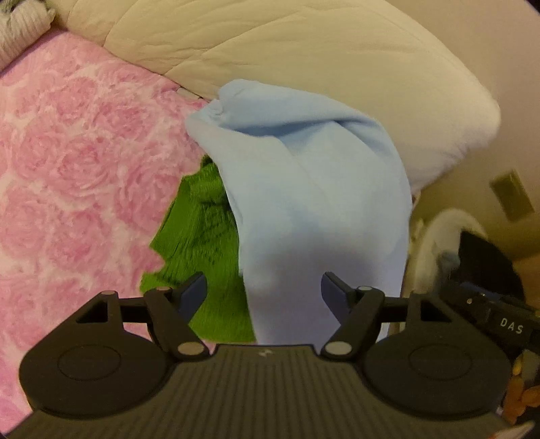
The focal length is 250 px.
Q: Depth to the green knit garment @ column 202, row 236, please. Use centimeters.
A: approximately 27.8 cm
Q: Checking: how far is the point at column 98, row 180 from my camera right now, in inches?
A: approximately 11.2 in
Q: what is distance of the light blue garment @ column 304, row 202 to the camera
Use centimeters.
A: approximately 22.1 cm
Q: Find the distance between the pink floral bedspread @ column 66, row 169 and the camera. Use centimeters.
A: approximately 27.5 cm
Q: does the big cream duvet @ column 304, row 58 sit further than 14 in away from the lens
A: no
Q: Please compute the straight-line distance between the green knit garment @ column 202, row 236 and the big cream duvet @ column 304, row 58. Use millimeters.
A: approximately 249 mm
